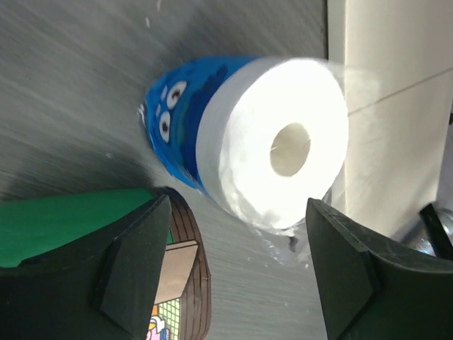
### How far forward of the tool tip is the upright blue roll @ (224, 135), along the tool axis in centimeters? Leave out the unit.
4.3

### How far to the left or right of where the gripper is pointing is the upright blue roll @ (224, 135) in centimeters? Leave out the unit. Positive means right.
-0.7

